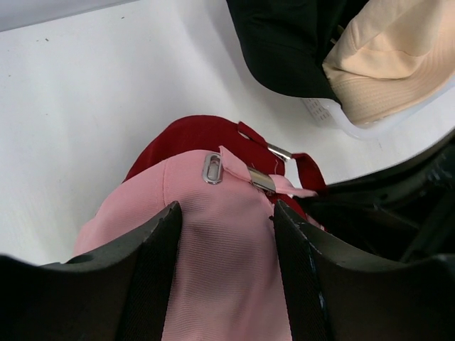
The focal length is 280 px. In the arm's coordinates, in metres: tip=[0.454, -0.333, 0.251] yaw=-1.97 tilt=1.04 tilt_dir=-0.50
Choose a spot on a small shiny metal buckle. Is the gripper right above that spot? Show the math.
Small shiny metal buckle: at (212, 163)
Spot straight below the gripper: (223, 202)
Error right in the picture ≈ -0.006 m
Error up in the picture ≈ 0.020 m
Picture right, in the arm's axes = (cos(yaw), sin(yaw)) = (cos(-1.97), sin(-1.97)) = (-0.389, -0.921)
Picture up, in the arm's axes = (-sin(yaw), cos(yaw)) = (0.921, -0.389)
Move = error right × picture right + error up × picture up = -0.006 × (-0.389, -0.921) + 0.020 × (0.921, -0.389) = (0.021, -0.002) m
Target = tip + move = (0.454, -0.333) + (0.021, -0.002) = (0.475, -0.335) m
Length of the move = √(0.021² + (-0.002)²) = 0.021 m
Lined up (within 0.02 m)? 0.021 ≥ 0.02, so no
